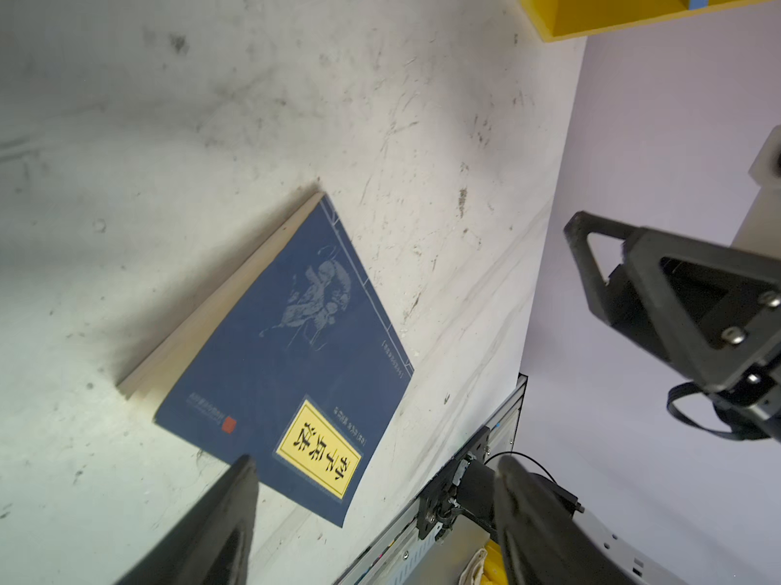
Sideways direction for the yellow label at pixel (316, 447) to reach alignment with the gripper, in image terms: right.
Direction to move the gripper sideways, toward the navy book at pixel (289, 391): left.
